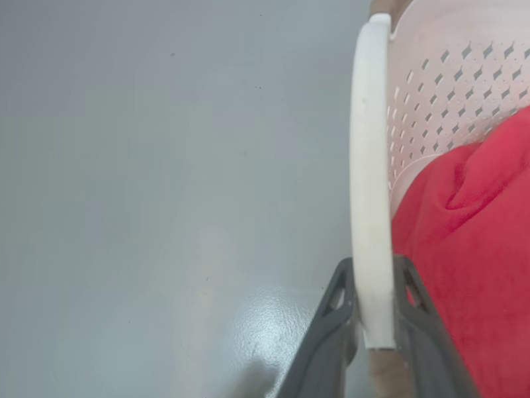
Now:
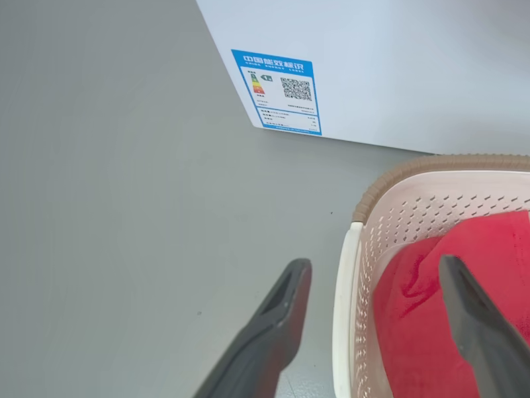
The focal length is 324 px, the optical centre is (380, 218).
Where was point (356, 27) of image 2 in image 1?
out of view
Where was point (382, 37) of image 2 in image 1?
out of view
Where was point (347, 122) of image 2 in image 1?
out of view
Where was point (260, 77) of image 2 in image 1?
out of view
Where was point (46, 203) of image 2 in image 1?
out of view
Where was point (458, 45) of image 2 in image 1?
out of view
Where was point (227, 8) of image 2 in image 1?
out of view
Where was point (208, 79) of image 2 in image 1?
out of view
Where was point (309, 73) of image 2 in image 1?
out of view
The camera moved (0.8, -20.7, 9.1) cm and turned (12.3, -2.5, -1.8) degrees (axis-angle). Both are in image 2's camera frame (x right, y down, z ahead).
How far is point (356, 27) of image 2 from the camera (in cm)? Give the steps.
Match in image 1: out of view, so can't triangulate
Depth ≈ 22.5 cm
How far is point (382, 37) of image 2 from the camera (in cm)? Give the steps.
Match in image 1: out of view, so can't triangulate
Depth ≈ 22.9 cm
